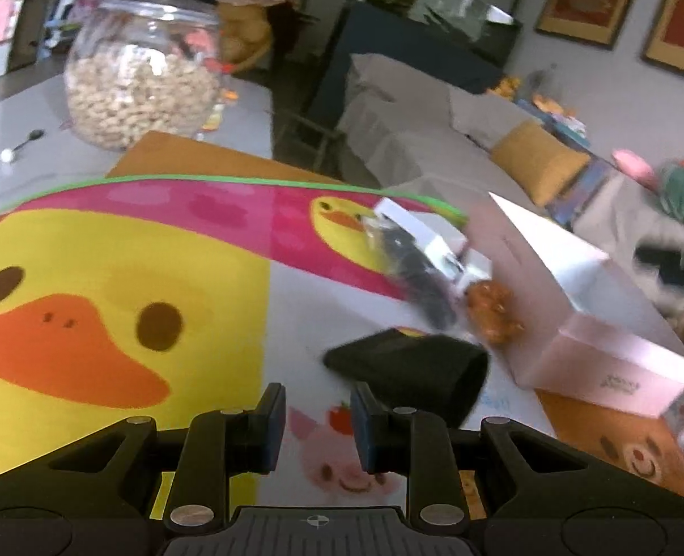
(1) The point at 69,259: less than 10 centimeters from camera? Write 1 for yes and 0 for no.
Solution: 0
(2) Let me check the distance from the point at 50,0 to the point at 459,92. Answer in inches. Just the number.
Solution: 106.5
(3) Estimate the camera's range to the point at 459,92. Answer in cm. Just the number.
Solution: 199.9
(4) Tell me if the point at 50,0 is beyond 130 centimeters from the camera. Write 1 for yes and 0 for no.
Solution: 1
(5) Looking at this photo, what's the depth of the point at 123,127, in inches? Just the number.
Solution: 21.1
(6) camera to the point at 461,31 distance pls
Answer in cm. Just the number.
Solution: 220.9
